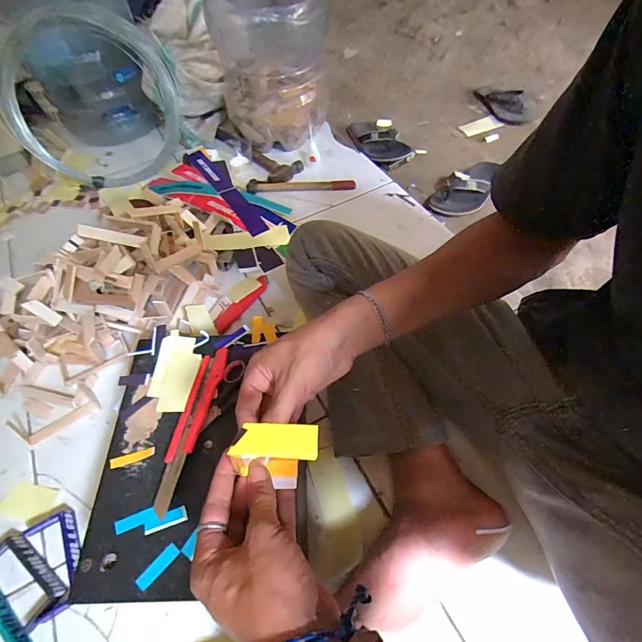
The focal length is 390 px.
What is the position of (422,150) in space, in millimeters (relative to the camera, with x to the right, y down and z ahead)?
(296, -496, 1124)

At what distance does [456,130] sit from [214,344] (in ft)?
3.776

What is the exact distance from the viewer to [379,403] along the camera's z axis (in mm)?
521

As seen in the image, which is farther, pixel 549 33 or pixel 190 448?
pixel 549 33

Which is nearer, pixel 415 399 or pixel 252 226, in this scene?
pixel 415 399

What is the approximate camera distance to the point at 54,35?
0.719 metres

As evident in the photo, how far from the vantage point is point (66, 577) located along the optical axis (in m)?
0.467

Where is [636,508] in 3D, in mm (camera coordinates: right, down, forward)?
(208, 123, 254)

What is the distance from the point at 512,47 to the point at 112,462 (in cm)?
197.6

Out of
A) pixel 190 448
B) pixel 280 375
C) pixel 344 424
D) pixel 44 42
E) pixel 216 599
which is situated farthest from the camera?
pixel 44 42

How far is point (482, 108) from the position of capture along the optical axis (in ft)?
4.317

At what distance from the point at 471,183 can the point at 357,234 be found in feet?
1.764

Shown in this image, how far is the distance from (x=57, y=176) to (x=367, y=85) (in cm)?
108.0

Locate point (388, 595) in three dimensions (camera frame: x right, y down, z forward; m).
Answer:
(0.069, 0.281, 0.395)

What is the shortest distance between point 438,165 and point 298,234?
0.756 meters

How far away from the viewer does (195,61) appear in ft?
2.673

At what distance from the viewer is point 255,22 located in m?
0.783

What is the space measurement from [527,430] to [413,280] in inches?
7.33

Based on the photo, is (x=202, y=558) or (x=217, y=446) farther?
(x=217, y=446)

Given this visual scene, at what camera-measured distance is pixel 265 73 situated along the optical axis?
0.788m

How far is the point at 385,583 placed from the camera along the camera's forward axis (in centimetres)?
39.8

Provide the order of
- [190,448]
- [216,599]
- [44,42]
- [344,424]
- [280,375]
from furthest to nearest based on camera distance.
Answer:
[44,42]
[344,424]
[190,448]
[280,375]
[216,599]

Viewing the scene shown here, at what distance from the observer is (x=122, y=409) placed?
17.55 inches
